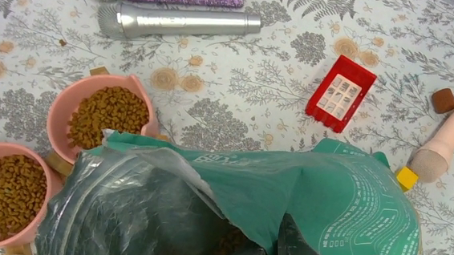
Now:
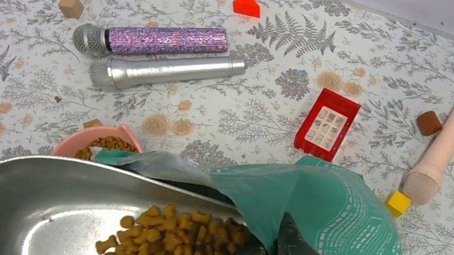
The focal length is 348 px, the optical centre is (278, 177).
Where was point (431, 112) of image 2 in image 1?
[448, 90]
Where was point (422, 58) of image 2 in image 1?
[443, 32]
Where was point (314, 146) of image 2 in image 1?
[326, 114]
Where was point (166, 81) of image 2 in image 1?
[177, 33]
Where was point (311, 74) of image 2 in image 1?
[328, 40]
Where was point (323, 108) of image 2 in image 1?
[338, 76]
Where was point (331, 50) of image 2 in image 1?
[351, 15]
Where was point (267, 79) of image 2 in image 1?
[282, 41]
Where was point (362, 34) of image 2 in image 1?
[384, 2]
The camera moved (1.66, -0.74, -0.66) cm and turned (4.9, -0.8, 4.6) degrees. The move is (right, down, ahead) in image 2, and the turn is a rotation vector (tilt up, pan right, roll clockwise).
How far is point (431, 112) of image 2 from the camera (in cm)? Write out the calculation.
In image 1: (448, 90)
Lens distortion: small
Without the rotation = (448, 90) rotated by (-4.9, 0.8, -4.6) degrees = (444, 107)
Disparity in x = 444 - 431 = 13 px
Pixels from centre = 444 - 278 = 166 px
Depth = (focal length * move right - pixels from centre * move ahead) / disparity = (348 * 1.66 - 166 * (-0.66)) / 13 = (577.68 - (-109.56)) / 13 = 687.24 / 13 = 52.9 cm
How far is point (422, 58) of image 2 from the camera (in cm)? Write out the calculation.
In image 1: (443, 32)
Lens distortion: small
Without the rotation = (443, 32) rotated by (-4.9, 0.8, -4.6) degrees = (433, 53)
Disparity in x = 433 - 422 = 11 px
Pixels from centre = 433 - 278 = 155 px
Depth = (focal length * move right - pixels from centre * move ahead) / disparity = (348 * 1.66 - 155 * (-0.66)) / 11 = (577.68 - (-102.3)) / 11 = 679.98 / 11 = 61.8 cm
